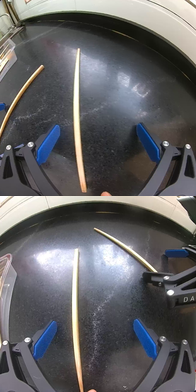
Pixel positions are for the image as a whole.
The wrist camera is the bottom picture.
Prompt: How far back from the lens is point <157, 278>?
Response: approximately 4.5 in

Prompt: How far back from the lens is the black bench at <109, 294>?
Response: approximately 5.3 in

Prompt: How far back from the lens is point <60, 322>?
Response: approximately 4.8 in

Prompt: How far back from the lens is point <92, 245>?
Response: approximately 6.5 in

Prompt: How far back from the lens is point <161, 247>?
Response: approximately 7.0 in

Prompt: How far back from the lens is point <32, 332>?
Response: approximately 4.4 in

